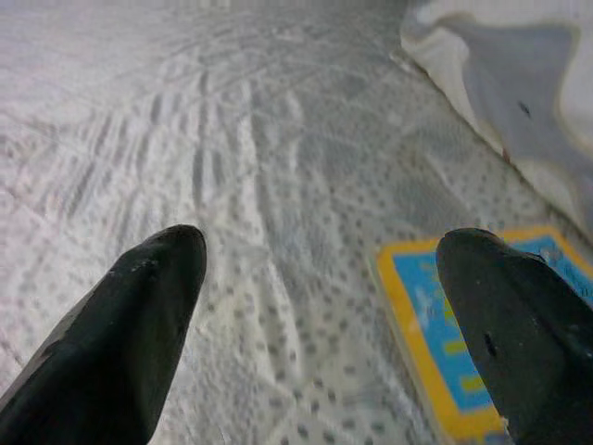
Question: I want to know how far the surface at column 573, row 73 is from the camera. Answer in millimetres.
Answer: The camera is 338 mm from the surface at column 573, row 73.

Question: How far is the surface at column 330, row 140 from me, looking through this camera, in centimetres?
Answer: That's 48.7 cm.

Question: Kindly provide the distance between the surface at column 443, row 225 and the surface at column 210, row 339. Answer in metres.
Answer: Roughly 0.245 m.

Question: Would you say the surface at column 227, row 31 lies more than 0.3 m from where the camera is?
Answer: yep

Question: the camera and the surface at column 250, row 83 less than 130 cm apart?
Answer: yep

